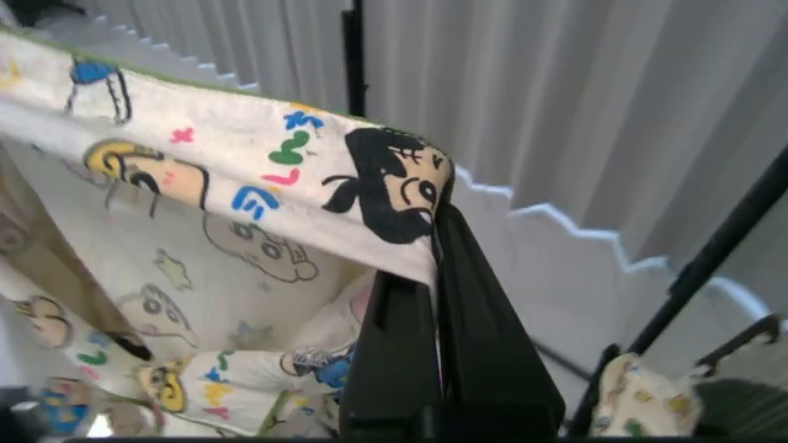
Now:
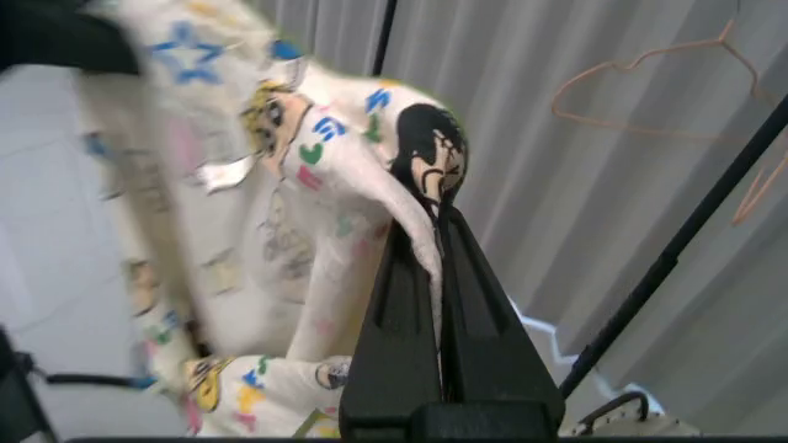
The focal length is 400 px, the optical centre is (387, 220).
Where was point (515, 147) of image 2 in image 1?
[538, 41]
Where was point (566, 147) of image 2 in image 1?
[603, 24]
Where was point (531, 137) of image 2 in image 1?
[555, 23]
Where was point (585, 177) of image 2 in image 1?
[632, 56]
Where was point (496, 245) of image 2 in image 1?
[537, 160]
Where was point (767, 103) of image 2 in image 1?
out of view
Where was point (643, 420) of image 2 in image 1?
[778, 342]
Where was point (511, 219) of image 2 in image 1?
[549, 128]
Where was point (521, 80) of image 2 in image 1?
out of view
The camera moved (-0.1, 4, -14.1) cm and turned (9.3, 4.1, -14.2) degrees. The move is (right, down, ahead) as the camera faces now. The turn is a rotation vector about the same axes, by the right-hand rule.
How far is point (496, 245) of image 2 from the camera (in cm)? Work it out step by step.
In image 1: (537, 160)
Lens distortion: small
Corrected for the turn = (537, 160) rotated by (-9.3, -4.1, 14.2) degrees = (507, 259)
Disparity in y = 259 − 245 = 14 px
Pixels from centre = 259 − 220 = 39 px
Depth = (focal length × move down − pixels from centre × move ahead) / disparity = (400 × 4 − 39 × (-14.1)) / 14 = (1600 − (-549.9)) / 14 = 2149.9 / 14 = 153.6 cm
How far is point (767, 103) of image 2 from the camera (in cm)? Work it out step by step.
In image 1: out of view, so can't triangulate
Depth by eye ≈ 90.4 cm
